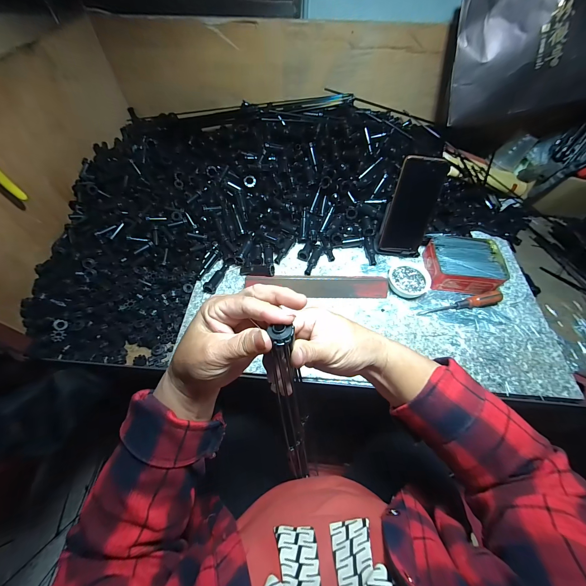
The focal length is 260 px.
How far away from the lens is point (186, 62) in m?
0.578

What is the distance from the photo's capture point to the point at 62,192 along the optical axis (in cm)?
48.8

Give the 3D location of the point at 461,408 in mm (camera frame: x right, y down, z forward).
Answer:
(167, 114, 257)

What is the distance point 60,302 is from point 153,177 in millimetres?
314

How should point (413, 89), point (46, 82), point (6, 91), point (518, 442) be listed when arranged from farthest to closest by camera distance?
point (413, 89) > point (46, 82) > point (6, 91) > point (518, 442)

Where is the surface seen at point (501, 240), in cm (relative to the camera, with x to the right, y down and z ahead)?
(45.8, -11.5, 57.0)

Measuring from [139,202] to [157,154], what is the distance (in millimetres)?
143

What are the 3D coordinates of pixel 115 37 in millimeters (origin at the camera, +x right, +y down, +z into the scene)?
(-374, -537, 545)

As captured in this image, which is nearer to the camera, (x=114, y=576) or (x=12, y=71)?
(x=114, y=576)

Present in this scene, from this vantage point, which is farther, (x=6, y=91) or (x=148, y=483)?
(x=6, y=91)

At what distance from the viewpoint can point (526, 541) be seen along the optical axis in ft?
0.677

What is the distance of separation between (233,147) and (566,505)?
741 millimetres

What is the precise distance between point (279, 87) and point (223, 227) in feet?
1.163

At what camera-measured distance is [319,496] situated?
0.364 metres

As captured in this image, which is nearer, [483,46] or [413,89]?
[483,46]

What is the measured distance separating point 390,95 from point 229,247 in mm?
507

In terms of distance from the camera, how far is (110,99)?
0.603 m

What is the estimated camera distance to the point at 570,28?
419 millimetres

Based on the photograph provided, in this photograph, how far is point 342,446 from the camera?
0.596 meters

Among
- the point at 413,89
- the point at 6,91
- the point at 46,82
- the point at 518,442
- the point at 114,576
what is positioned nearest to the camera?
the point at 114,576

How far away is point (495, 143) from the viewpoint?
0.619 meters

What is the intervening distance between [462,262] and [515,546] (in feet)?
1.324

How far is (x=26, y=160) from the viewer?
0.422m
